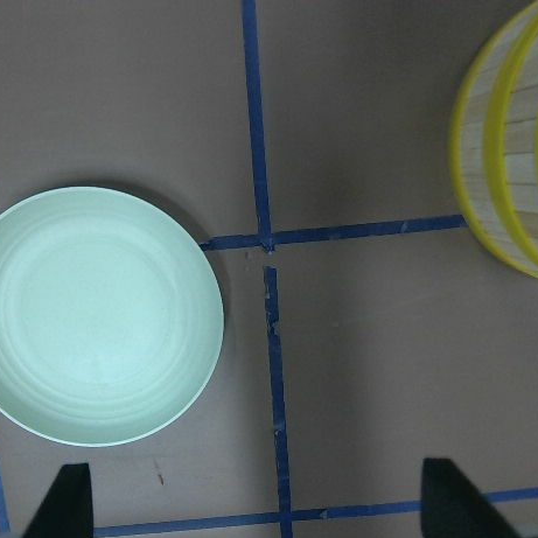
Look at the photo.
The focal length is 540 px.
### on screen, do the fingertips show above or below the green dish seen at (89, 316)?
Below.

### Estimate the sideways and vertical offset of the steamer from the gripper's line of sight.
Right: 0.167 meters, up: 0.114 meters.

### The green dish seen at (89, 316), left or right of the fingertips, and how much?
Left: 0.111 meters.

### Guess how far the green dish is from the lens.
About 0.428 meters.

